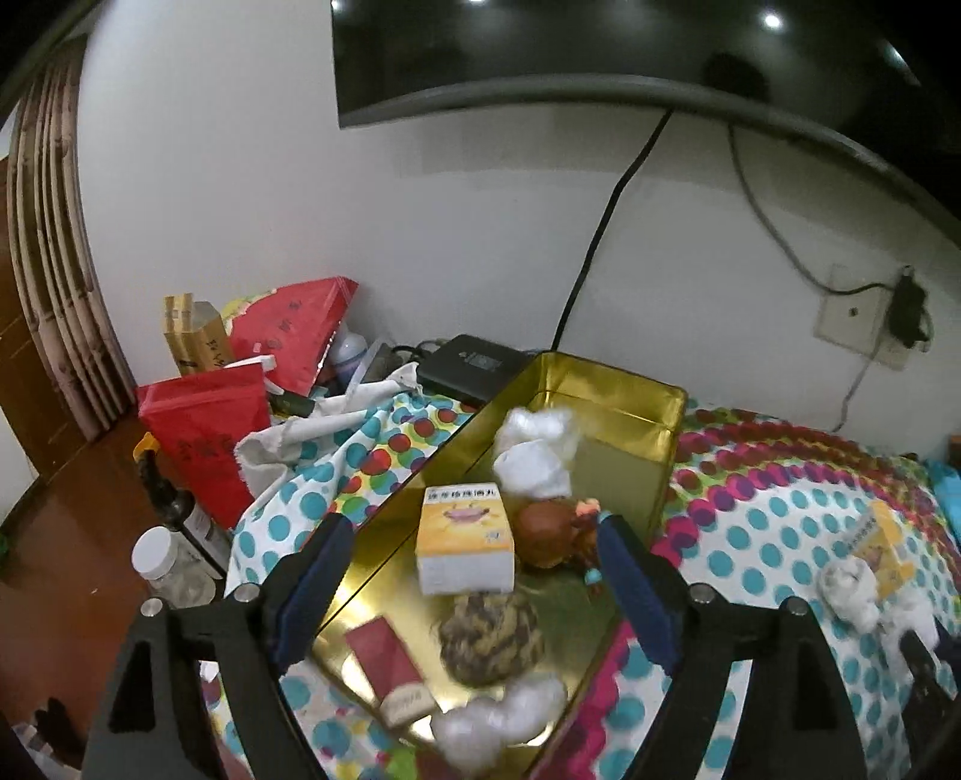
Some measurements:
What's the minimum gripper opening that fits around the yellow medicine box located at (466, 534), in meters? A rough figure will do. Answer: ~0.05 m
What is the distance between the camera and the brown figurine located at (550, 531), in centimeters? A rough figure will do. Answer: ~21 cm
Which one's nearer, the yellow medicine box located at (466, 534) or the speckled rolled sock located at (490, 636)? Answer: the speckled rolled sock
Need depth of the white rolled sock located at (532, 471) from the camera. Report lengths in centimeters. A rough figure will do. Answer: ~23 cm
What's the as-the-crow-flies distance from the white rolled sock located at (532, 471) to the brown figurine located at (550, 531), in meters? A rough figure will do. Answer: ~0.04 m
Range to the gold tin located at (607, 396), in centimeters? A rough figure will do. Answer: ~35 cm
